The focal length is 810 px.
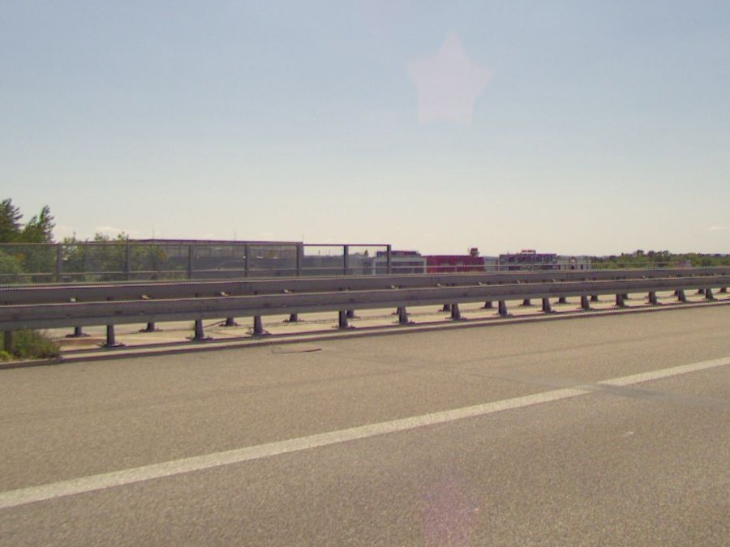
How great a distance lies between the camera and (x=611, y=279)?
58.4 feet

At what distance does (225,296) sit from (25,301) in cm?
463

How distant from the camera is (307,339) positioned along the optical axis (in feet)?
39.4

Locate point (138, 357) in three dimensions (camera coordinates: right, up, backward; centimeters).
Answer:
(-286, -102, -1031)

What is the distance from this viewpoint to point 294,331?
12.6 meters

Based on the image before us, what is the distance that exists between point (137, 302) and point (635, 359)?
6.69 meters

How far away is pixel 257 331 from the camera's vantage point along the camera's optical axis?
41.0 feet

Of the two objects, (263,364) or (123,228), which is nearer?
(263,364)

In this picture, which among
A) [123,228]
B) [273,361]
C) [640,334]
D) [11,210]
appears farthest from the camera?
[11,210]

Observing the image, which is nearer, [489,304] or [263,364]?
[263,364]

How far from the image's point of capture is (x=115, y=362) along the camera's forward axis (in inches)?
393

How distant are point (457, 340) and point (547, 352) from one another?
5.40ft

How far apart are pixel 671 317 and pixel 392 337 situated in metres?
6.39

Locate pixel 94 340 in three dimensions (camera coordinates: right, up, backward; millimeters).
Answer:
(-3749, -898, -11337)

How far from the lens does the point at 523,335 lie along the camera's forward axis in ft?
41.0

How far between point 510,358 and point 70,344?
19.2 ft

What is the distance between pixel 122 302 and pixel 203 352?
4.55 feet

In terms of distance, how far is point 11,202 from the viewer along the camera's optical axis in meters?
76.8

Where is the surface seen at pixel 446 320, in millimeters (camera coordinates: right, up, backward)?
(1464, -801, -14341)

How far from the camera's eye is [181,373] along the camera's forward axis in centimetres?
909

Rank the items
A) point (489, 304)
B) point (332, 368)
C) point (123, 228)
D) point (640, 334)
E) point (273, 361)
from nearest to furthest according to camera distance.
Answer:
point (332, 368), point (273, 361), point (640, 334), point (489, 304), point (123, 228)

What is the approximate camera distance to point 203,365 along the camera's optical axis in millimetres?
9556

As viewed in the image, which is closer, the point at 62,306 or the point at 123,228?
the point at 62,306
